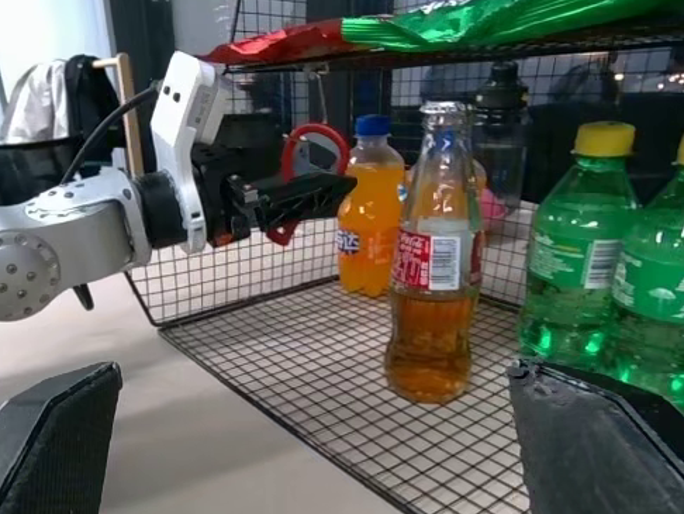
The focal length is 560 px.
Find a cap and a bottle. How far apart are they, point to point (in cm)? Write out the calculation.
Cap: pixel (600, 138), depth ≈ 31.1 cm
Bottle: pixel (435, 285), depth ≈ 31.0 cm
Difference across the image ≈ 12.6 cm
Depth difference = 31.1 − 31.0 = 0.1 cm
Straight-line distance = √(difference across the image² + depth difference²) = √(12.6² + 0.1²) = 12.6 cm
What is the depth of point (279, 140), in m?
0.371
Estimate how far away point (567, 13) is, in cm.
19.5
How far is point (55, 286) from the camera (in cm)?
30.5
